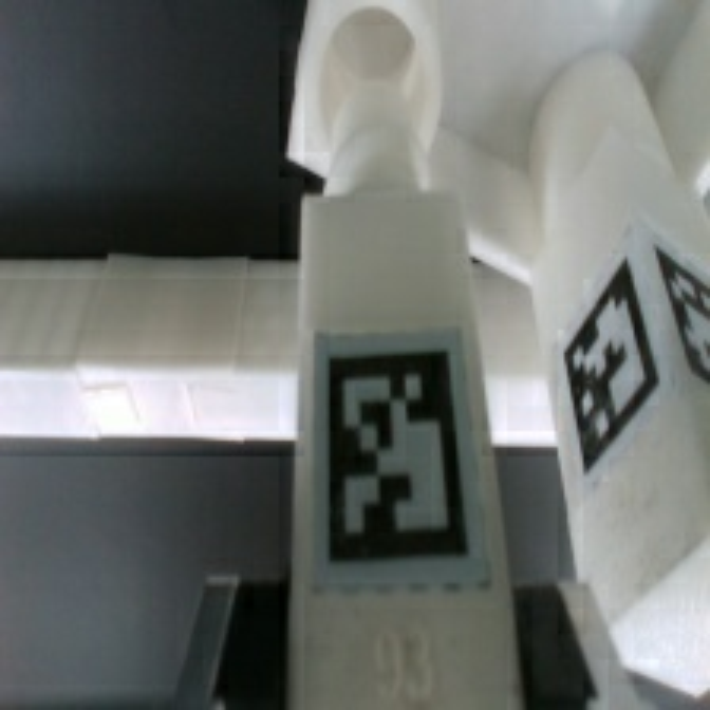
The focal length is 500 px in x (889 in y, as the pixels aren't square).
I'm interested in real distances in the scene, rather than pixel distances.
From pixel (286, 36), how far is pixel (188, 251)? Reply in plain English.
Pixel (286, 36) and pixel (188, 251) sit about 6.2 centimeters from each other.
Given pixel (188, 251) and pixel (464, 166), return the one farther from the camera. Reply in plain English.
Between pixel (188, 251) and pixel (464, 166), the greater distance from the camera belongs to pixel (188, 251).
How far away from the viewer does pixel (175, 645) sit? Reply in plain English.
Measured from the camera, pixel (175, 645) is 32.1 centimeters away.
